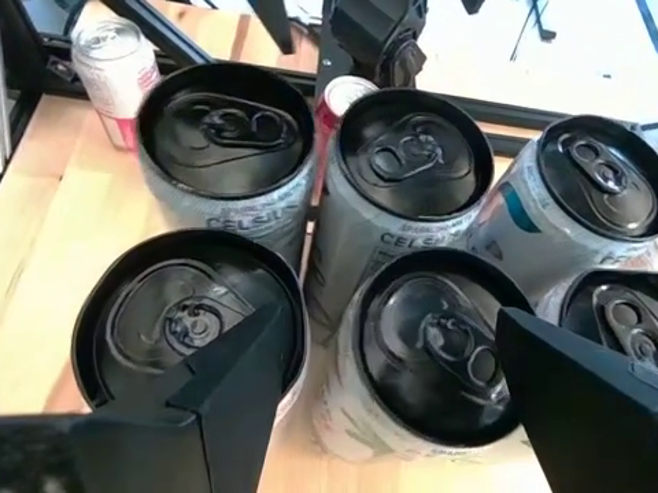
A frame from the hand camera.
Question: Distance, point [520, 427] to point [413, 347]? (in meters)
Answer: about 0.033m

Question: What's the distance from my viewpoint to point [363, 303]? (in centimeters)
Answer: about 12.0cm

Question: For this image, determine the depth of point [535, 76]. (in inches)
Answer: about 24.6in

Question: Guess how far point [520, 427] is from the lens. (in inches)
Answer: about 4.2in

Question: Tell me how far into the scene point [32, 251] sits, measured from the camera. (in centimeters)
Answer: about 42.5cm

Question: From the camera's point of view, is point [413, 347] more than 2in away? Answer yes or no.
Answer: yes

